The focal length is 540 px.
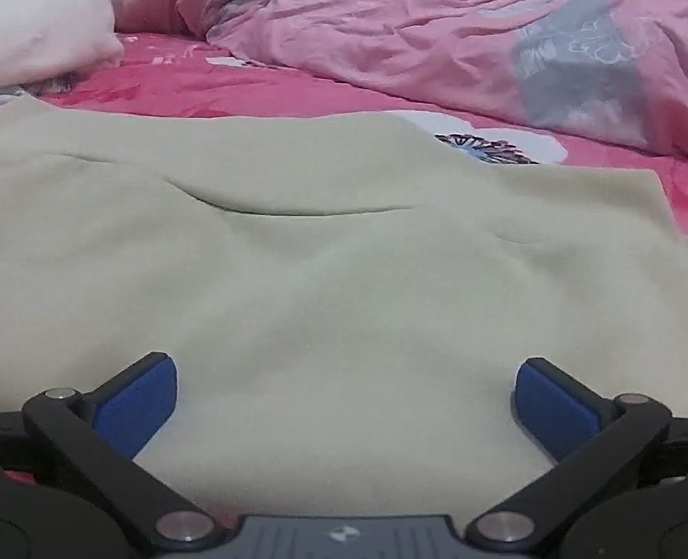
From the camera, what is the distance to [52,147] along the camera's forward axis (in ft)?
0.809

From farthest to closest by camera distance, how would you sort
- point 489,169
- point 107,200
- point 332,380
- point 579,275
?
point 489,169
point 107,200
point 579,275
point 332,380

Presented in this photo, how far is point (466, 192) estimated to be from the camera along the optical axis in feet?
0.806

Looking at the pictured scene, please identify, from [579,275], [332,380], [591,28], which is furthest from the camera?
[591,28]

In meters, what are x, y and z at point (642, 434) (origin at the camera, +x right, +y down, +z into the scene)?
(0.048, 0.026, 0.076)

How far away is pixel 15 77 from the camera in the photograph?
477 millimetres

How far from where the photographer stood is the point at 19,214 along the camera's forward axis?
0.203 metres

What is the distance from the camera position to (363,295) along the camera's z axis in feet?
0.575

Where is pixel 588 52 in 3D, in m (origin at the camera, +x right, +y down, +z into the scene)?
(0.269, -0.245, 0.515)

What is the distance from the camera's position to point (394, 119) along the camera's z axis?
268mm

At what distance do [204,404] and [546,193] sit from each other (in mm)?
203

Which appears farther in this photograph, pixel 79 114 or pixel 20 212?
pixel 79 114

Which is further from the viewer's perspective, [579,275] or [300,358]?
[579,275]

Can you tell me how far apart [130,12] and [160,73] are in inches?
22.77

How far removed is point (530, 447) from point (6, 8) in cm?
64.2

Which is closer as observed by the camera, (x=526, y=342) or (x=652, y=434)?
(x=652, y=434)

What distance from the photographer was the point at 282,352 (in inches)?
6.14

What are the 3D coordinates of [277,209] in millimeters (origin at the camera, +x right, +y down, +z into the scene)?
(-27, -28, 219)

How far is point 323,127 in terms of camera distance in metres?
0.268

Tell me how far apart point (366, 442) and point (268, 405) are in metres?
0.028

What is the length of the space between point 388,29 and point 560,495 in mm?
676

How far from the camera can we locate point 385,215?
210 mm

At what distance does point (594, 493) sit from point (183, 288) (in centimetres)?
14.7
